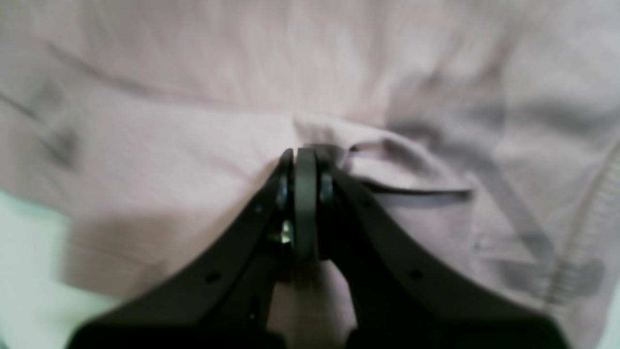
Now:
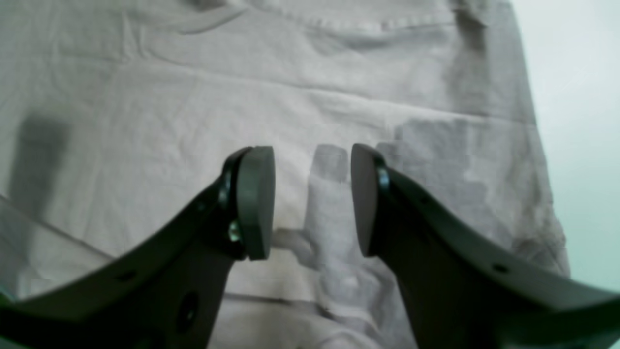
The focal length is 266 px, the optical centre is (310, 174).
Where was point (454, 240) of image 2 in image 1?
on the gripper
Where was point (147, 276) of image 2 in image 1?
on the gripper
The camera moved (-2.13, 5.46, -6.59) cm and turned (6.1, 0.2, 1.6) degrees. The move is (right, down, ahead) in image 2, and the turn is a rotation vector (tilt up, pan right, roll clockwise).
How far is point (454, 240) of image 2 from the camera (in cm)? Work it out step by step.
Match in image 1: it moves with the camera, so can't triangulate
Depth by eye ~ 6.2 cm
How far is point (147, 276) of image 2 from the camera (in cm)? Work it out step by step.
Match in image 1: it moves with the camera, so can't triangulate
Depth by eye ~ 5.4 cm
